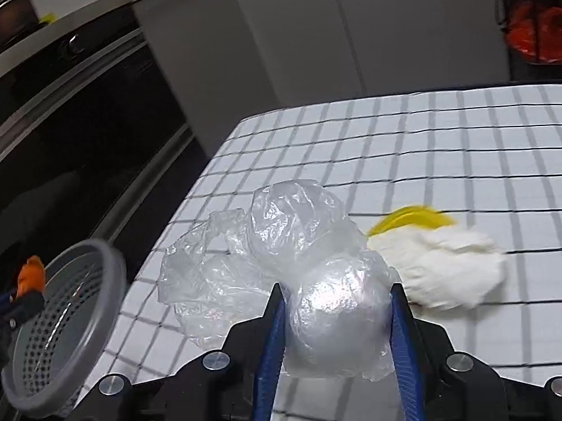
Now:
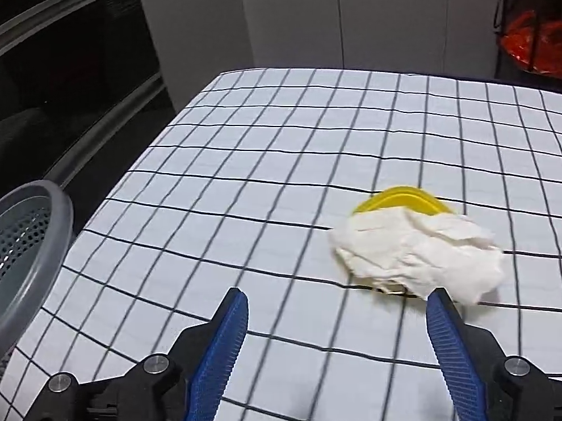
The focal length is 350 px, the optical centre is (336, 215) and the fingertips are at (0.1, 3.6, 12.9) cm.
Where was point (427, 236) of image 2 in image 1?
[428, 249]
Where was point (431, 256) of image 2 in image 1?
[432, 267]
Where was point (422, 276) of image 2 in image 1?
[425, 286]
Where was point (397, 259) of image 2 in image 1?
[402, 273]
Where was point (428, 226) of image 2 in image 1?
[430, 240]
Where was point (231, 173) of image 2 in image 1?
[261, 214]
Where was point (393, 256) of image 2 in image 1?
[398, 272]
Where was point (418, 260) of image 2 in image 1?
[420, 272]
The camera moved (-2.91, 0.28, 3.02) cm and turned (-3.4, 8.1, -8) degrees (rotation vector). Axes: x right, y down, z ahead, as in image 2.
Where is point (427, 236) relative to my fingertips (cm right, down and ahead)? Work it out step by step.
Same point in image 1: (428, 249)
Lens distortion: small
With the camera's turn undone = (428, 249) rotated by (3.4, -8.1, 8) degrees = (373, 236)
Parallax in x = 373 − 427 = -54 px
Pixels from centre = 373 − 336 = 37 px
Depth = (focal length × move right − pixels from centre × move ahead) / parallax = (350 × (-2.91) − 37 × 3.02) / (-54) = (-1018.5 − 111.74) / (-54) = -1130.24 / (-54) = 20.9 cm
Right of the camera ≈ 5.6 cm
Down from the camera ≈ 1.2 cm
From the fingertips = (right, down, depth) − fingertips = (5.6, 1.2, 20.9) − (0.1, 3.6, 12.9) = (5.5, -2.4, 8.0) cm
Would closing now pinch that exact spot? no
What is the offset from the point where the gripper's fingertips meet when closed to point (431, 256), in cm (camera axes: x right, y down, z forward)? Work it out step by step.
Same point in image 1: (432, 267)
Lens distortion: small
With the camera's turn undone = (432, 267) rotated by (3.4, -8.1, 8) degrees = (374, 254)
Parallax in x = 374 − 431 = -57 px
Pixels from centre = 374 − 336 = 38 px
Depth = (focal length × move right − pixels from centre × move ahead) / parallax = (350 × (-2.91) − 38 × 3.02) / (-57) = (-1018.5 − 114.76) / (-57) = -1133.26 / (-57) = 19.9 cm
Right of the camera ≈ 5.6 cm
Down from the camera ≈ 2.4 cm
From the fingertips = (right, down, depth) − fingertips = (5.6, 2.4, 19.9) − (0.1, 3.6, 12.9) = (5.5, -1.2, 7.0) cm
Would closing now pinch that exact spot? no
